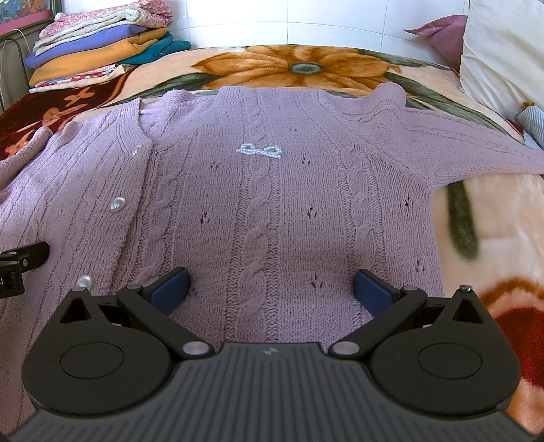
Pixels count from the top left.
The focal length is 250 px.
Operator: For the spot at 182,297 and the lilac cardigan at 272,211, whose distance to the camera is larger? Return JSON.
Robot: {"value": "lilac cardigan at 272,211"}
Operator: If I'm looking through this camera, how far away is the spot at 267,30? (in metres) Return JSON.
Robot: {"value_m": 0.679}
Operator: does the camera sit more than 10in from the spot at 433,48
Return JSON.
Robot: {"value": true}
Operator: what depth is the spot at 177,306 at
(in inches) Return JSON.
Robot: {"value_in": 4.7}
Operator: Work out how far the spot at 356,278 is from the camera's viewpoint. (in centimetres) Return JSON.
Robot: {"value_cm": 12.7}
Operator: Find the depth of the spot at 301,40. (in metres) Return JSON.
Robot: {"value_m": 0.705}
